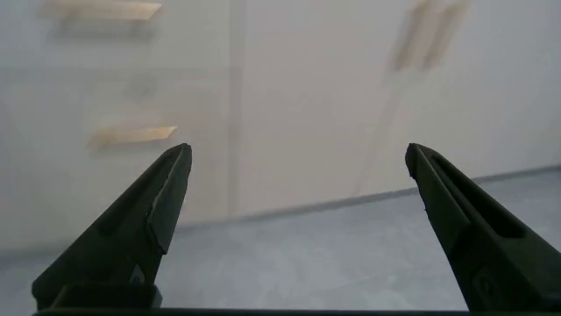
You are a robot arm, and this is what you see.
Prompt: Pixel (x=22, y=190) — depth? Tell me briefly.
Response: Maybe 64.6cm.

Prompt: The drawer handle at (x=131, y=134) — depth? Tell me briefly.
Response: Maybe 63.3cm.

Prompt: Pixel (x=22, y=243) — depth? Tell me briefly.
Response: Maybe 75.6cm.

